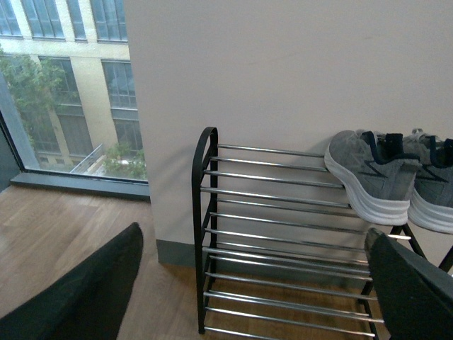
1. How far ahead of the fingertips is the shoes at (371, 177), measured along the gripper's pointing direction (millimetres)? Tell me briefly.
259 millimeters.
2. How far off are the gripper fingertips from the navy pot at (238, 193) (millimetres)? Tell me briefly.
No navy pot in view, so I can't say.
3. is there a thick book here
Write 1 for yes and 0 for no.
0
